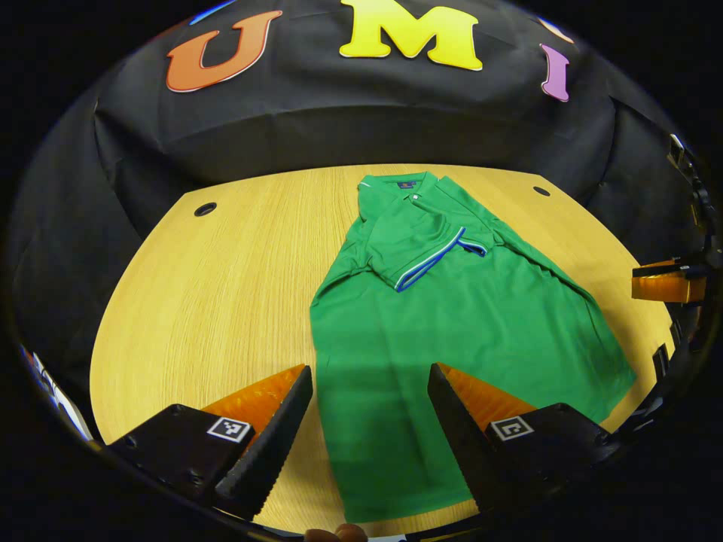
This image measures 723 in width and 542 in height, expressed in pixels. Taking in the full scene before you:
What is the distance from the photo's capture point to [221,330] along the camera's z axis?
0.22 metres

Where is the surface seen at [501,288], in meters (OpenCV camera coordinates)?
(0.159, 0.022, 0.240)

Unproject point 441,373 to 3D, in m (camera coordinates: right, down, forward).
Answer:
(0.046, 0.067, 0.122)

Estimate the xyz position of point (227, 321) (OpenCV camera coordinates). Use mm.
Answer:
(-147, 61, 229)

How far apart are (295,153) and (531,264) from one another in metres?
0.53

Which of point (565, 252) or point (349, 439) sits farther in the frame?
point (565, 252)

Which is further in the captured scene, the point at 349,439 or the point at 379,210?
the point at 379,210

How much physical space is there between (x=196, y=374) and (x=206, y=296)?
11.3 cm

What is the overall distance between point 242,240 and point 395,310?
25.6cm

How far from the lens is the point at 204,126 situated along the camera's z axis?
1.183ft

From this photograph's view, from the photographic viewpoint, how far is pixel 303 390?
0.400 ft

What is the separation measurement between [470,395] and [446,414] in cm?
1.8

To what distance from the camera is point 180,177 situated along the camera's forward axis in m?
0.45

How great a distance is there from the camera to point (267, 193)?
0.44 meters

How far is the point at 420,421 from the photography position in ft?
0.49

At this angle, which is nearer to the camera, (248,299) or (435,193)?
(248,299)

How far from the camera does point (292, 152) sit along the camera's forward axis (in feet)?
1.57

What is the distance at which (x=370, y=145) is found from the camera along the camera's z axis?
492mm

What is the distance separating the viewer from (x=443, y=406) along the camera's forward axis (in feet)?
0.35

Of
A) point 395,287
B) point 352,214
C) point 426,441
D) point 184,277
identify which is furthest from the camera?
point 352,214

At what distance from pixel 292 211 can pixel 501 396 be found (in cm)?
39.5

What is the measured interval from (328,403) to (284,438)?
9.0cm

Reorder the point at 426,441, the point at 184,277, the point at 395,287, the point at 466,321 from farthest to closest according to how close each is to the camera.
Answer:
the point at 184,277 > the point at 395,287 > the point at 466,321 > the point at 426,441
